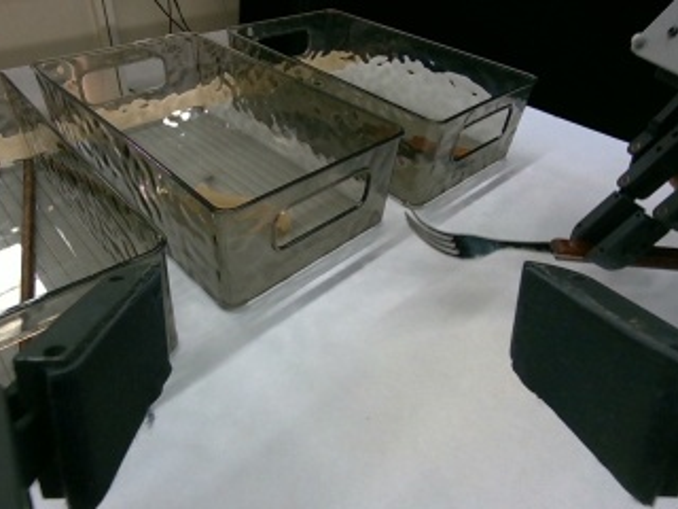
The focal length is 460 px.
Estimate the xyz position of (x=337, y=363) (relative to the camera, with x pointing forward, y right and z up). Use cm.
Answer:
(25.8, -0.1, -6.1)

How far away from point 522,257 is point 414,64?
0.256 m

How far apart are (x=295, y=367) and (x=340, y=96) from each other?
231mm

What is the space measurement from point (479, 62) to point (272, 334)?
336 mm

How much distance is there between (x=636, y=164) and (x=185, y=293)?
0.291 m

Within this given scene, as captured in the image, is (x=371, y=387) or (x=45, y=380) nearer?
(x=45, y=380)

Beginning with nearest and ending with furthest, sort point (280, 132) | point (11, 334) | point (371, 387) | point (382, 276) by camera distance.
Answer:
point (11, 334) < point (371, 387) < point (382, 276) < point (280, 132)

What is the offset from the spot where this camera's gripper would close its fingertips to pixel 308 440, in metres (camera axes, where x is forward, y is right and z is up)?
(0.108, -0.016, -0.082)

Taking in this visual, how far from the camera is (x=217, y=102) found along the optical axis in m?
0.459

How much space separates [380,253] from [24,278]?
0.232 meters

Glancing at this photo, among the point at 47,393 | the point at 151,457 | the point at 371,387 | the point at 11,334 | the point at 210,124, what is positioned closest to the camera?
the point at 47,393

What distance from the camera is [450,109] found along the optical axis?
18.98 inches

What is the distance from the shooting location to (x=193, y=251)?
27.0cm

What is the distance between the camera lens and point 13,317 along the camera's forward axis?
0.165 m

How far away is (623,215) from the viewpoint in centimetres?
29.5

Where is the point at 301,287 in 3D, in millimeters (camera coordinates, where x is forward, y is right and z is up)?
(298, -25, -21)

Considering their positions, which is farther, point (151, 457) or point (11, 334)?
point (151, 457)

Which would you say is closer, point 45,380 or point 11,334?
point 45,380

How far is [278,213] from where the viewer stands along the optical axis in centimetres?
25.5

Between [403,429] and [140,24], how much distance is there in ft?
2.778

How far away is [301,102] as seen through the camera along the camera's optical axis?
371mm

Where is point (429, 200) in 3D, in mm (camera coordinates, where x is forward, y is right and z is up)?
(385, 73, 44)

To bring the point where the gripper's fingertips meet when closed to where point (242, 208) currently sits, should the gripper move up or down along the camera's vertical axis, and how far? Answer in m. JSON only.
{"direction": "up", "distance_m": 0.031}

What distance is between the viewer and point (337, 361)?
0.258 meters

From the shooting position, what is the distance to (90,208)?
28.4 cm

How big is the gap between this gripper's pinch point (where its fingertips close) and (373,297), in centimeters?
18.8

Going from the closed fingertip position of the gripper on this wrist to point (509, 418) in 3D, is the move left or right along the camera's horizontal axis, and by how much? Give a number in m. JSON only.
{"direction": "right", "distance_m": 0.086}
